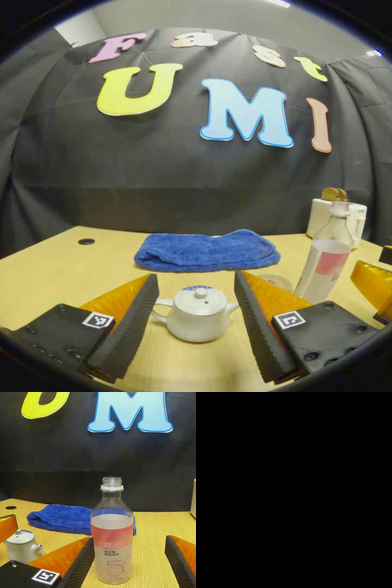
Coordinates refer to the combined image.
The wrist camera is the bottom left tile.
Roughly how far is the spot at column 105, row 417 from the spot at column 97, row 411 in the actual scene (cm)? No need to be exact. 5
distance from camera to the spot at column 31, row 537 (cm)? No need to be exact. 25
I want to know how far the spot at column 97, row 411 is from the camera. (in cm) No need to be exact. 57
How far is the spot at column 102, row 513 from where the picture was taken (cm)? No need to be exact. 18
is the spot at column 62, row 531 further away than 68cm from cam Nope.
